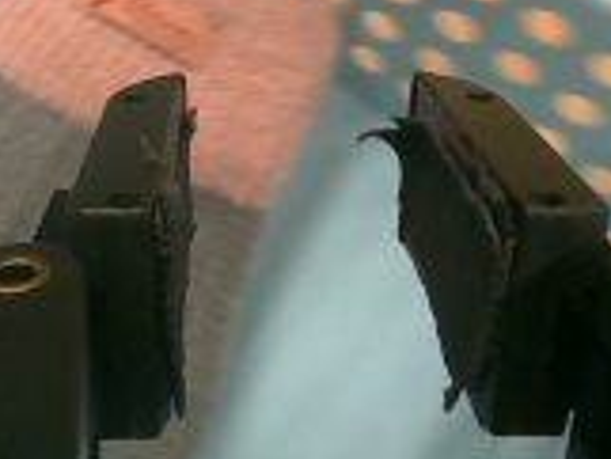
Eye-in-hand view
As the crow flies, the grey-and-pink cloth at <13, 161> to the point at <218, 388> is 7.1 cm.
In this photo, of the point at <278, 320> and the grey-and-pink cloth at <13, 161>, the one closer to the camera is the grey-and-pink cloth at <13, 161>.
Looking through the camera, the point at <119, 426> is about 8.5 cm away.
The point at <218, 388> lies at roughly 19.8 cm from the camera.
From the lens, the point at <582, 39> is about 15.3 cm away.
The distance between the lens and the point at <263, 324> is 20.4 cm.
